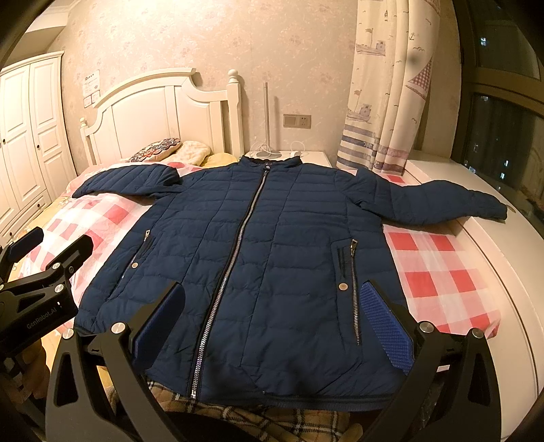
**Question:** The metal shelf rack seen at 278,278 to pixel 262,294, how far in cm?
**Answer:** Metal shelf rack not visible.

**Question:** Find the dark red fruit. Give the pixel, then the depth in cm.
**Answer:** Dark red fruit not found.

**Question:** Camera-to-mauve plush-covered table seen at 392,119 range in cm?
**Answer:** No mauve plush-covered table in this image.

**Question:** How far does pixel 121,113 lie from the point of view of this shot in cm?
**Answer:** 113

